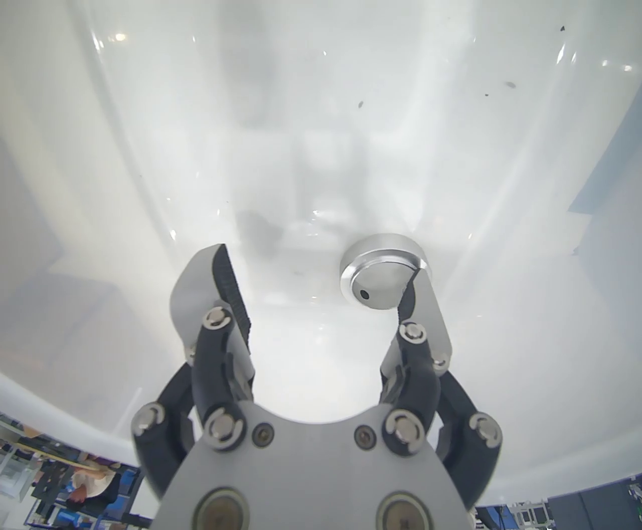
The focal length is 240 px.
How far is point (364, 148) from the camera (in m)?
0.099
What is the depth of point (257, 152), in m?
0.105
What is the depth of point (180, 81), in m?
0.090
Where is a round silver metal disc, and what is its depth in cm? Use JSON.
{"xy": [377, 267], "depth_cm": 12.5}
